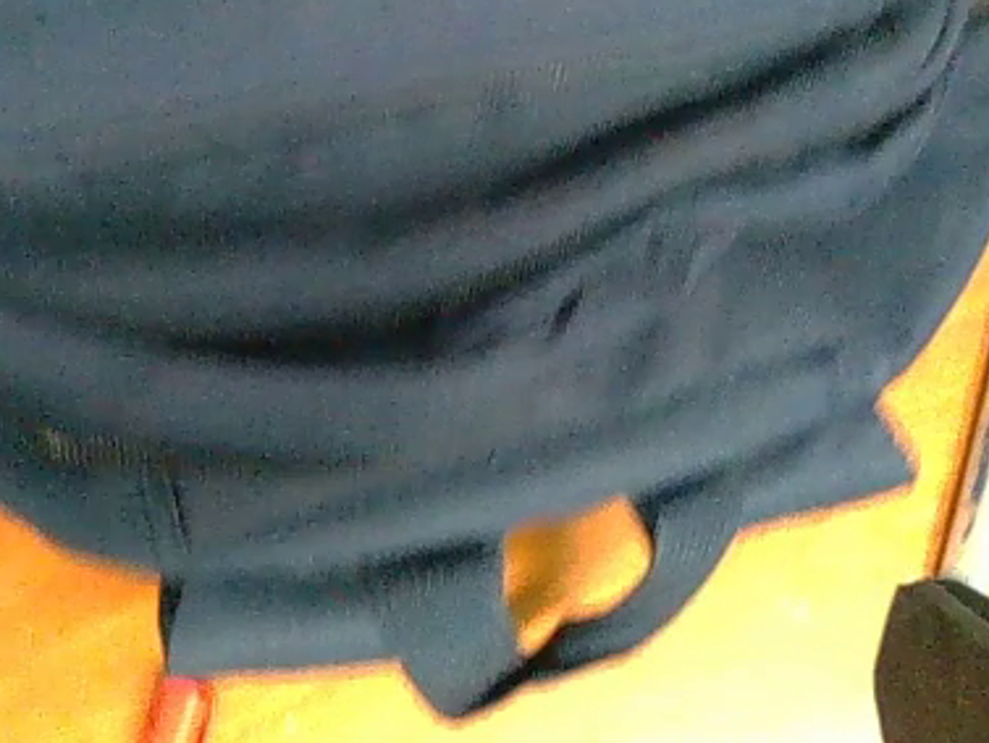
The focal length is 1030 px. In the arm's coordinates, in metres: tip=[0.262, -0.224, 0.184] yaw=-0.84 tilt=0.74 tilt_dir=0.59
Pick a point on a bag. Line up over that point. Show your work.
Bag: pixel (360, 140)
Spot straight below the gripper: (329, 612)
Offset right in the picture ≈ 0.001 m
Offset up in the picture ≈ 0.089 m
Picture right, in the arm's axes = (cos(yaw), sin(yaw)) = (cos(-0.84), sin(-0.84)) = (0.667, -0.745)
Picture up, in the arm's axes = (-sin(yaw), cos(yaw)) = (0.745, 0.667)
Move = offset right × picture right + offset up × picture up = 0.001 × (0.667, -0.745) + 0.089 × (0.745, 0.667) = (0.067, 0.059) m
New position = tip + move = (0.262, -0.224) + (0.067, 0.059) = (0.329, -0.165) m
Distance to move = √(0.067² + 0.059²) = 0.089 m
Already lined up (within 0.02 m)? 0.089 ≥ 0.02, so no
